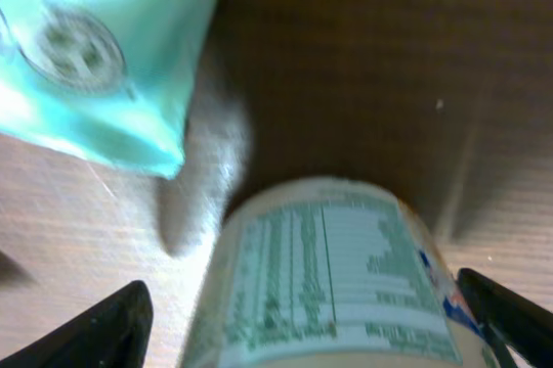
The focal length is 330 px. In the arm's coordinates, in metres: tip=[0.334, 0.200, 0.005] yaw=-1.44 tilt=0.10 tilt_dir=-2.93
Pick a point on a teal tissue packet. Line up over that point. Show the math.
Teal tissue packet: pixel (84, 62)
Spot straight below the gripper: (295, 261)
Error right in the picture ≈ -0.033 m
Error up in the picture ≈ 0.068 m
Picture right, in the arm's axes = (cos(yaw), sin(yaw)) = (cos(-1.44), sin(-1.44)) = (0.130, -0.991)
Picture up, in the arm's axes = (-sin(yaw), cos(yaw)) = (0.991, 0.130)
Move = error right × picture right + error up × picture up = -0.033 × (0.130, -0.991) + 0.068 × (0.991, 0.130) = (0.063, 0.042) m
Target = tip + move = (0.334, 0.200) + (0.063, 0.042) = (0.397, 0.242) m
Distance to move = √(0.063² + 0.042²) = 0.076 m
Already lined up (within 0.02 m)? 0.076 ≥ 0.02, so no
